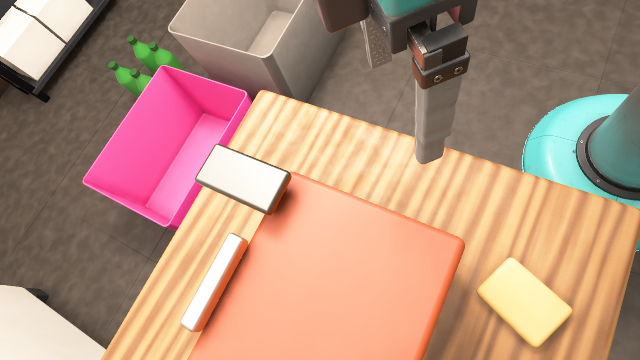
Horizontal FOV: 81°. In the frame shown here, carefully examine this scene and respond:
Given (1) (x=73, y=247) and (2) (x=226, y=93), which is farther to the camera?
(1) (x=73, y=247)

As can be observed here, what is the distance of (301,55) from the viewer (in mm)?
1280

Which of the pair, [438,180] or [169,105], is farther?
[169,105]

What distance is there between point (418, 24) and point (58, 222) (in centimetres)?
178.5

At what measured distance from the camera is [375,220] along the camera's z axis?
371mm

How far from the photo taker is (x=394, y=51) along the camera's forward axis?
0.164m

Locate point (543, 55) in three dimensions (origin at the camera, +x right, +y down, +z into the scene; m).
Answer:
(0.794, -0.442, 1.328)

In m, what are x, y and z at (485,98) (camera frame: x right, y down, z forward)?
(0.583, -0.287, 1.316)

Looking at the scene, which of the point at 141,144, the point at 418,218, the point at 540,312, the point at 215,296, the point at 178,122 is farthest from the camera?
the point at 178,122

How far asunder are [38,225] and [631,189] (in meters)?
1.961

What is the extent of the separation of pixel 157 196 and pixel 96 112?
59.8 cm

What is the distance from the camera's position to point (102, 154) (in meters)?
1.223

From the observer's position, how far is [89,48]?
6.214 ft

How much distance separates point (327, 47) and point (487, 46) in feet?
1.959

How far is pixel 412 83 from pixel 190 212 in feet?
3.572

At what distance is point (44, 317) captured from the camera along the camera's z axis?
3.969 feet

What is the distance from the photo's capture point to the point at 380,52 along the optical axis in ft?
0.929

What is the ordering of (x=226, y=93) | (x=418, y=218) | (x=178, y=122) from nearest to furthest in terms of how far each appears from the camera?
(x=418, y=218), (x=226, y=93), (x=178, y=122)

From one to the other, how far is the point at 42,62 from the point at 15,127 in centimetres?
34.5

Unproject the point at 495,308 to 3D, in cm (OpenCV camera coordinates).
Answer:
(19.2, 14.1, 40.9)

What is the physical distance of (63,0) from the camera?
1736 mm

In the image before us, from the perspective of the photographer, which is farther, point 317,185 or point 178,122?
point 178,122

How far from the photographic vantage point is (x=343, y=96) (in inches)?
57.11
